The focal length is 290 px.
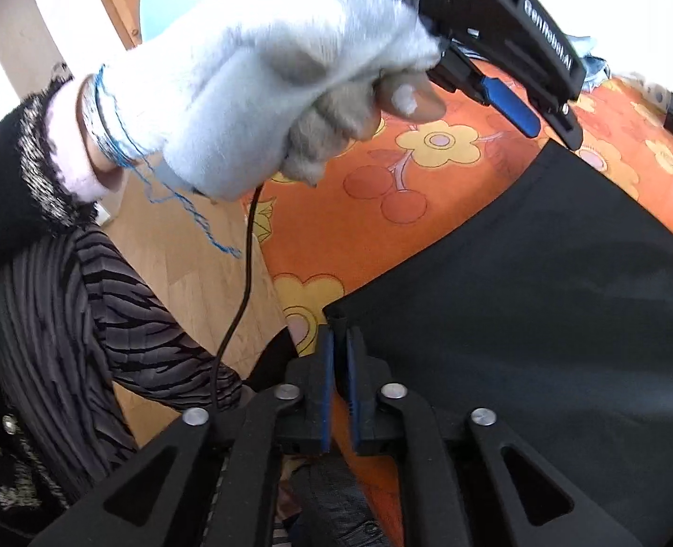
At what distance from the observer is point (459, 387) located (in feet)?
0.361

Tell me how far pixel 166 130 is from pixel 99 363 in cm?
19.0

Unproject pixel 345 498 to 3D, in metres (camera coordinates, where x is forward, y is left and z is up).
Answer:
(0.281, -0.012, -0.279)

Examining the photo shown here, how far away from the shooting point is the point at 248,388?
38.8 centimetres

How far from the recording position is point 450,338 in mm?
123

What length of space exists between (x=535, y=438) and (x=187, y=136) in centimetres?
19.0

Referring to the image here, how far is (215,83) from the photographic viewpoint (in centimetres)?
8.5

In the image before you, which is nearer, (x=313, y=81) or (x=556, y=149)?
(x=313, y=81)

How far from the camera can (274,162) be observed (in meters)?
0.111

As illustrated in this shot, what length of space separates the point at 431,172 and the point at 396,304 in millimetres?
105

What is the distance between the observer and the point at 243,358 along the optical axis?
535 mm

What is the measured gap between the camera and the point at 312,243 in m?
0.174

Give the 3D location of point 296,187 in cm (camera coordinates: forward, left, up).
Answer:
(20.5, 2.9, 6.3)

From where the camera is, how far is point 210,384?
311 millimetres

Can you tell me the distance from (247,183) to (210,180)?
16mm

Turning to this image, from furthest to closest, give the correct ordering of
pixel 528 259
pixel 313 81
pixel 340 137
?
pixel 528 259, pixel 340 137, pixel 313 81

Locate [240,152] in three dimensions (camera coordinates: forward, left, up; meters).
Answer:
(0.103, 0.038, 0.047)

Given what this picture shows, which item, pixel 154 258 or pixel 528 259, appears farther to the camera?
pixel 154 258

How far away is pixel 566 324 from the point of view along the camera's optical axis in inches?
4.23

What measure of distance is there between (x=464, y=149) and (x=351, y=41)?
15.1cm

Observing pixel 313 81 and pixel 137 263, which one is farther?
pixel 137 263

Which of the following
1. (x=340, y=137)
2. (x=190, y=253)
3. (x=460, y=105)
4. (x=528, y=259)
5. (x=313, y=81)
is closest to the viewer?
(x=313, y=81)

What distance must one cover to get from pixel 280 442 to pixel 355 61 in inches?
4.82
